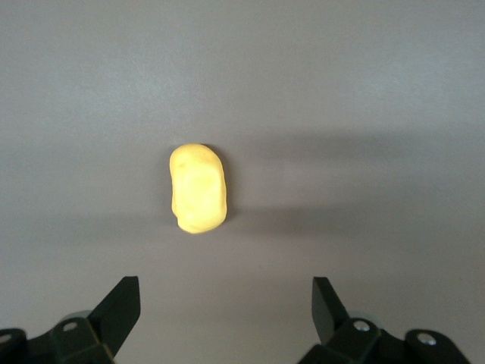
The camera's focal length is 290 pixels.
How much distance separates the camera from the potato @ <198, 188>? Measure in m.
0.270 m
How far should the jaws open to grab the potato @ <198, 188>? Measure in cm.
5.0 cm
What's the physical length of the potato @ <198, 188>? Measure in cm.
8.6 cm
